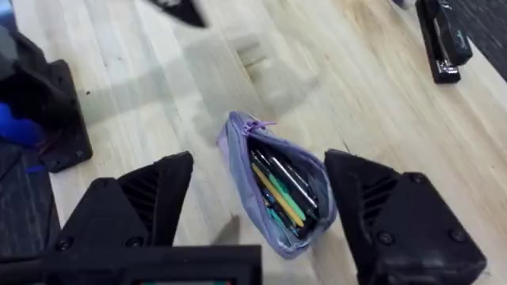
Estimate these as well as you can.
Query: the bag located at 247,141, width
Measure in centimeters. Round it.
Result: I'd estimate 10 centimeters.
